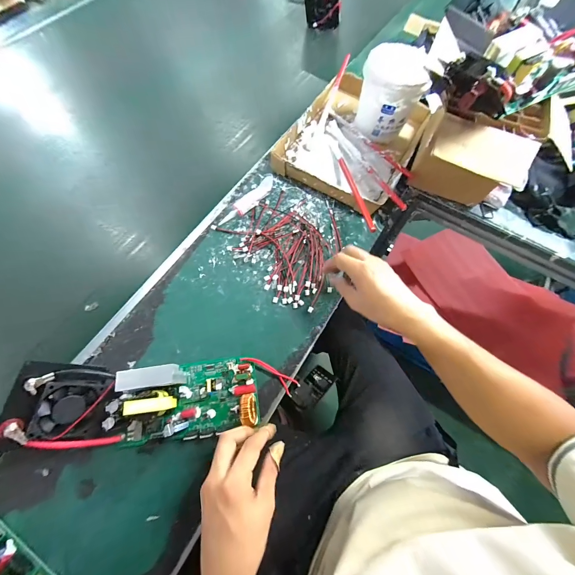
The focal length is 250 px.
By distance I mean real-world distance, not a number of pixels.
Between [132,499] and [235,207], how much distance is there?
18.05 inches

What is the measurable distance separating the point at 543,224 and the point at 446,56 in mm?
355

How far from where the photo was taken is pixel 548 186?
1.587 feet

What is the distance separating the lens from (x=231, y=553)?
0.229m

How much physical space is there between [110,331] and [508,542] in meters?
0.532

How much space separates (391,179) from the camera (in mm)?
517

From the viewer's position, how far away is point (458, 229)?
534 mm

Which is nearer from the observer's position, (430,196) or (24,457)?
(24,457)

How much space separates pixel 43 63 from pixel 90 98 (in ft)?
0.659

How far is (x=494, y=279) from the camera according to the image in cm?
88.3

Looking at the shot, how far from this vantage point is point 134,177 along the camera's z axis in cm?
160.0

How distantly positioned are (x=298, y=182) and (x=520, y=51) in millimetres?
385

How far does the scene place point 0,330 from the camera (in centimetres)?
101.1

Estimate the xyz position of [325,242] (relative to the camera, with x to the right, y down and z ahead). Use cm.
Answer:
(6.7, -7.9, 44.9)

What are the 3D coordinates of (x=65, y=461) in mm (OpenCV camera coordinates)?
(-291, 228, 334)

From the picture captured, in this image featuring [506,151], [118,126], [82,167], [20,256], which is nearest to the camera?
[506,151]

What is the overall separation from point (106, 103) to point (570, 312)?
2.199 m

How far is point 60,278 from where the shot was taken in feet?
4.060

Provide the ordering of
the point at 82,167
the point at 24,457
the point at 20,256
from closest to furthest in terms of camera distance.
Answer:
the point at 24,457
the point at 20,256
the point at 82,167

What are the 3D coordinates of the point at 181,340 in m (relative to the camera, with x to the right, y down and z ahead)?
(-0.162, 0.082, 0.390)

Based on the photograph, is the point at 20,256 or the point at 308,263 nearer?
the point at 308,263

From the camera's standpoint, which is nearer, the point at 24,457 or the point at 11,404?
the point at 11,404

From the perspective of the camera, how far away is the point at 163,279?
17.03 inches
